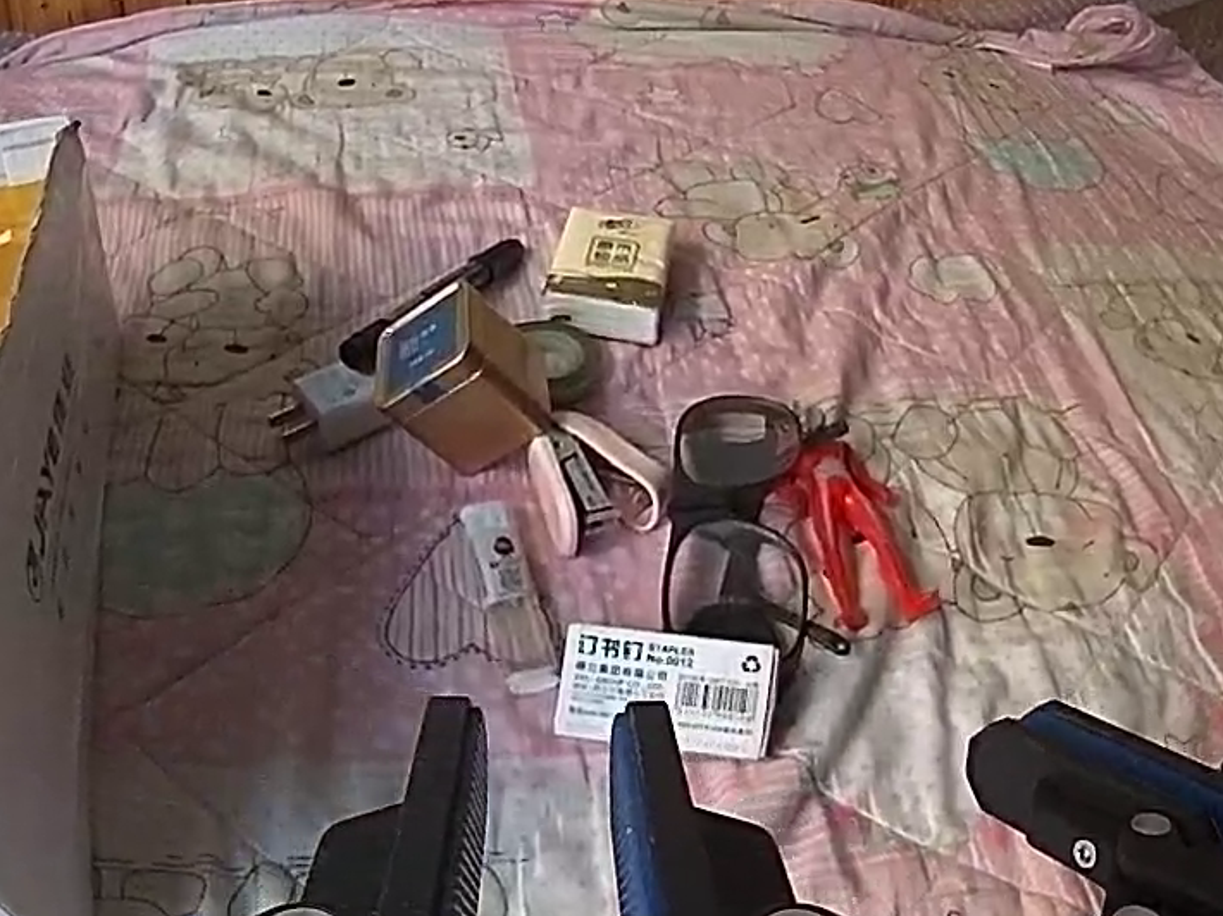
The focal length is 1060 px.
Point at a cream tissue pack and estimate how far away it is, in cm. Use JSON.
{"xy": [608, 276], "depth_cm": 48.4}
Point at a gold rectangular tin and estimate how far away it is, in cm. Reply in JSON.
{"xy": [452, 377], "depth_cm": 39.0}
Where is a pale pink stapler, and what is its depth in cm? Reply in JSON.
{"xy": [588, 488], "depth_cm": 40.4}
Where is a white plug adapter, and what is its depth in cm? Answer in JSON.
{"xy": [322, 419], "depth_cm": 42.3}
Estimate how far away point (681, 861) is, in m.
0.092
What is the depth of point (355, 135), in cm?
60.7
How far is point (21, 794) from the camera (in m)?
0.245
